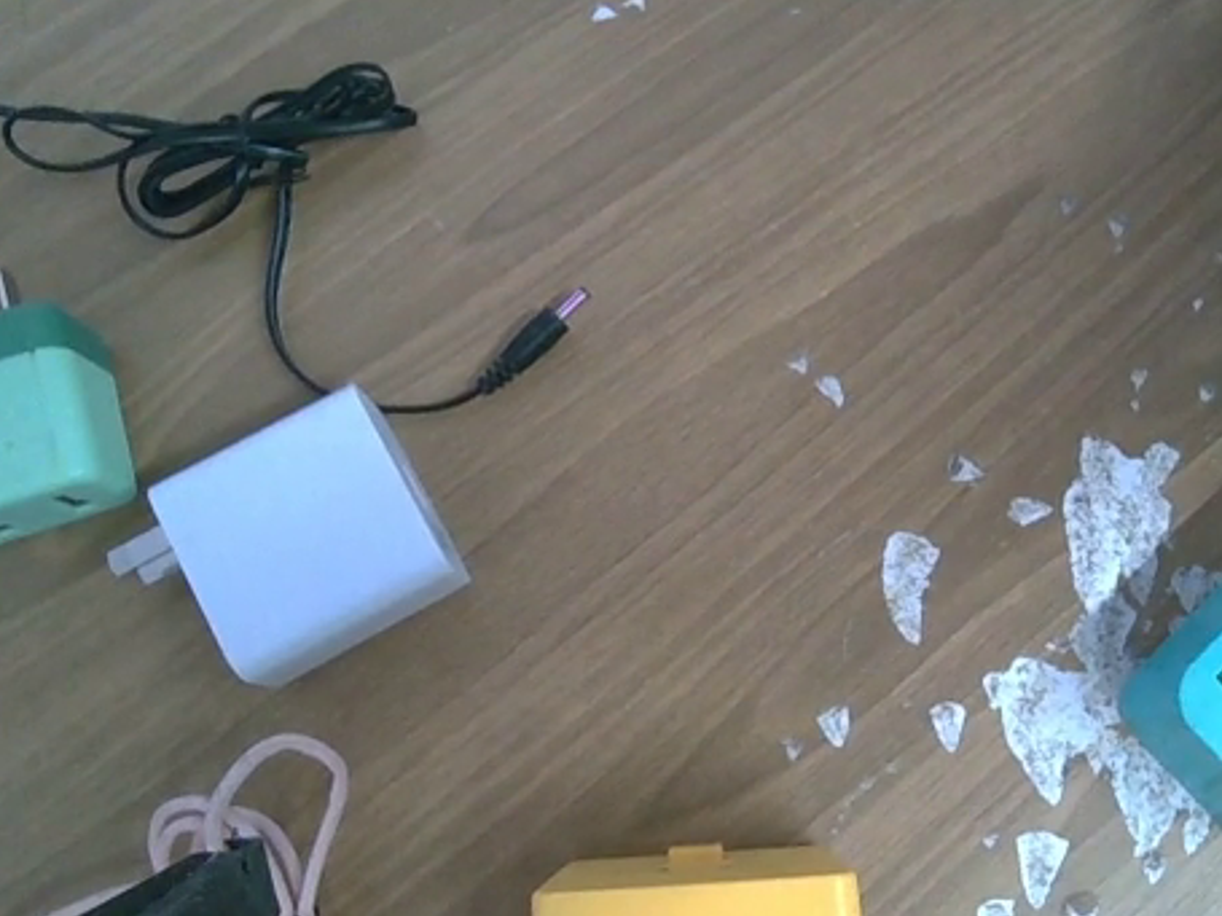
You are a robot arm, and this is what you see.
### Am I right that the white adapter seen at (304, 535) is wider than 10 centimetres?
no

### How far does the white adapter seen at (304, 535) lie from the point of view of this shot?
22.6 centimetres

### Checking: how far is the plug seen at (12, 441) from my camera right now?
23.0 centimetres

